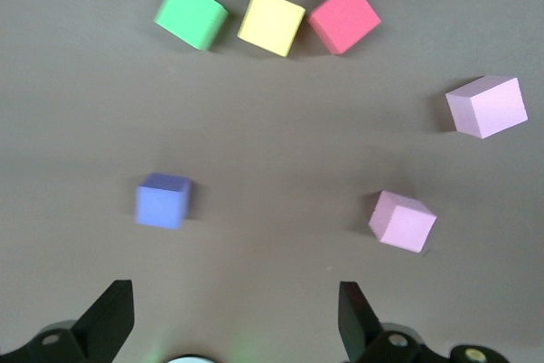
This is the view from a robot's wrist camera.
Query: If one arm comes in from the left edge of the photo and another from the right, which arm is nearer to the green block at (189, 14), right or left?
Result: left
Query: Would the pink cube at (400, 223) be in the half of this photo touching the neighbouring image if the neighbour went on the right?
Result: yes
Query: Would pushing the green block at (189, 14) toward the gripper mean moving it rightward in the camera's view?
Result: yes
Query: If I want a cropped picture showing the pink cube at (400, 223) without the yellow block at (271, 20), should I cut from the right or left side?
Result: left
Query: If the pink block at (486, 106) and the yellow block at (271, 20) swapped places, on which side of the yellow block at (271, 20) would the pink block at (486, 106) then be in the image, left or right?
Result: left
